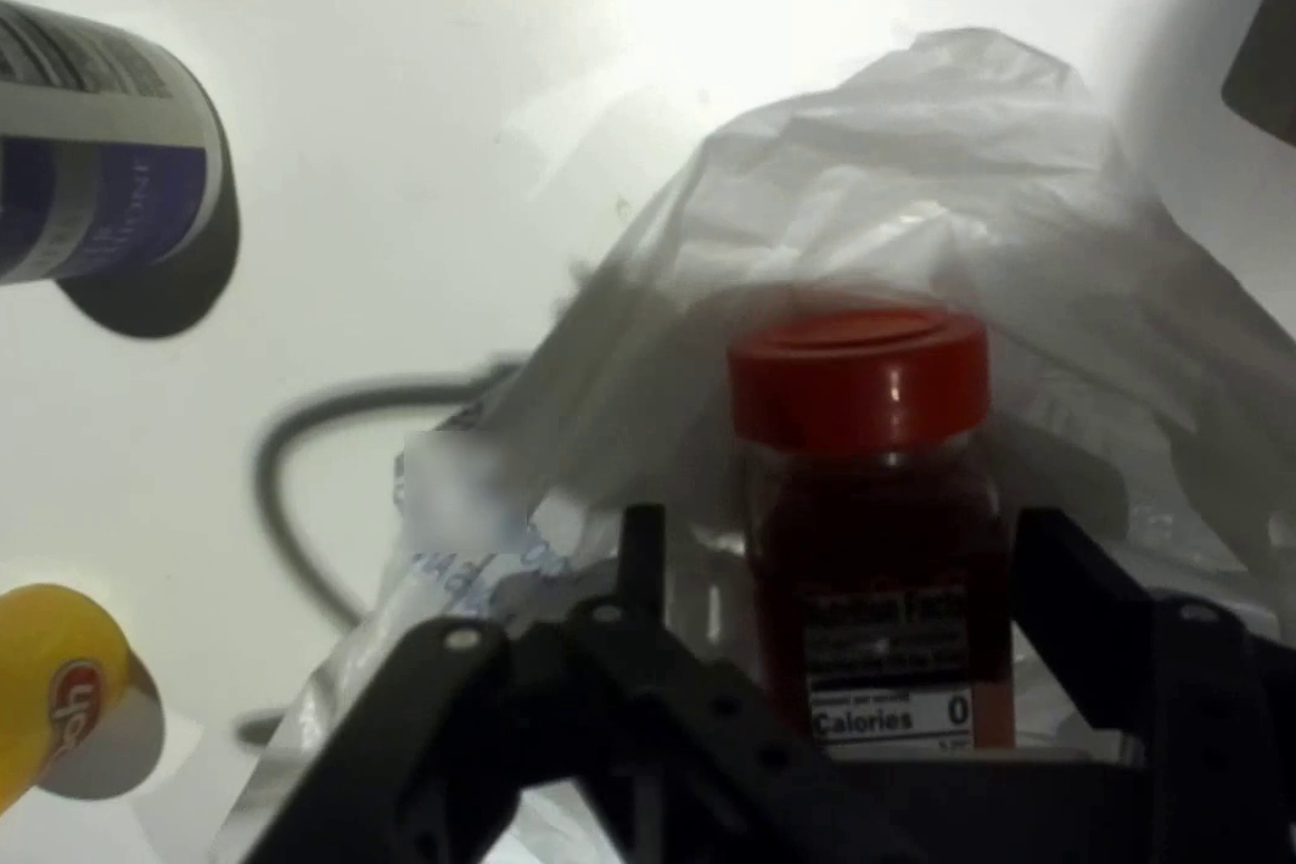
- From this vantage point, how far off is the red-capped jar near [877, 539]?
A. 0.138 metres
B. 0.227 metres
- A
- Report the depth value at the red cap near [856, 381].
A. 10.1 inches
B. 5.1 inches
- B
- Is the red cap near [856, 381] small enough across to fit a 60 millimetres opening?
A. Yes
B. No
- A
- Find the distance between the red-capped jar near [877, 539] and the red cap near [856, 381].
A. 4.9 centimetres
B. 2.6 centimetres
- B
